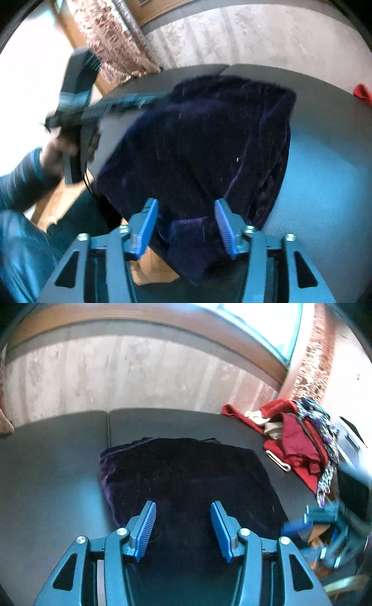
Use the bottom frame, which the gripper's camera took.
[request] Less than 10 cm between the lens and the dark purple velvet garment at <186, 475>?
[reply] No.
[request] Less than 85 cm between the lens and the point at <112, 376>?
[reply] Yes.
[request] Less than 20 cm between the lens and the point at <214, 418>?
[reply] No.
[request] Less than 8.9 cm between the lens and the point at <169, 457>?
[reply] No.
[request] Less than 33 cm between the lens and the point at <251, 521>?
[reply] Yes.
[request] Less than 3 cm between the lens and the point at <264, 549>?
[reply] No.
